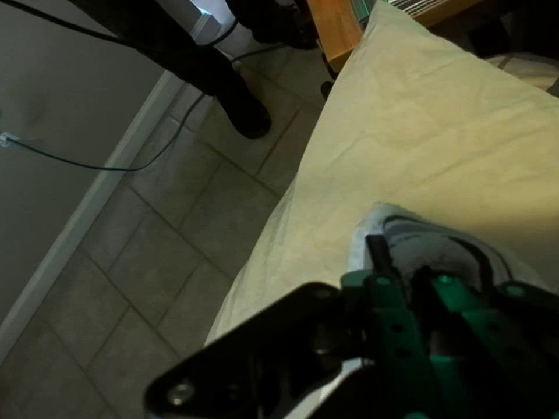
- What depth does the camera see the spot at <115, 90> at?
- Approximately 1452 mm.
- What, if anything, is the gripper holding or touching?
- The gripper appears to be at a white and grey item with dark curved markings, although its dark fingers partly hide the point of contact.
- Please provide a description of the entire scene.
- A dark gripper with green parts reaches over a pale yellow fabric surface, on which a white and grey item with dark markings lies. To the left is a tiled floor beside a grey wall with a white baseboard, and a cable runs from the wall. A person's legs in dark trousers and dark footwear are visible near the top, along with part of a wooden surface.
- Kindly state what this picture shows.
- The picture shows a dark and green gripper over a pale yellow fabric surface in a room with a tiled floor, where a person in dark trousers is partly visible.
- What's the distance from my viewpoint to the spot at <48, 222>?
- About 1572 mm from the camera.
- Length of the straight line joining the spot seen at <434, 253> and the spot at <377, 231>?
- Roughly 26 mm.
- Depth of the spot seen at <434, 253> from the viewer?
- About 148 mm.
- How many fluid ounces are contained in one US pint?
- One US pint contains 16 US fluid ounces.
